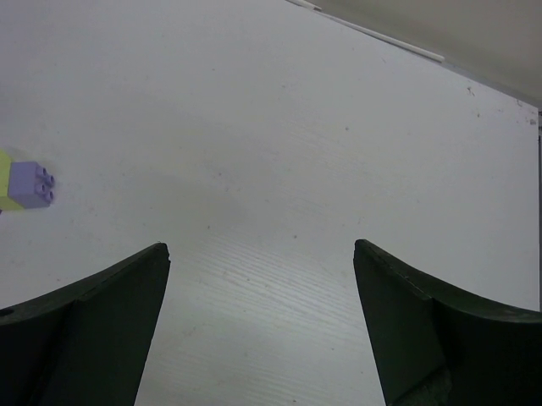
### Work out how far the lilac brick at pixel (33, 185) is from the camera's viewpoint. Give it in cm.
Its depth is about 28.0 cm.

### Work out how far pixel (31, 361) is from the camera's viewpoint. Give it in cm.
Its depth is about 6.5 cm.

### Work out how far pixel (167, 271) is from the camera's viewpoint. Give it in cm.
Its depth is about 14.7 cm.

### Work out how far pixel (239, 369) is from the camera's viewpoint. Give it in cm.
Its depth is about 28.7 cm.

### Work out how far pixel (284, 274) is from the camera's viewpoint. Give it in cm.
Its depth is about 32.4 cm.

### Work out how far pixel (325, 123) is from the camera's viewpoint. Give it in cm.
Its depth is about 39.9 cm.

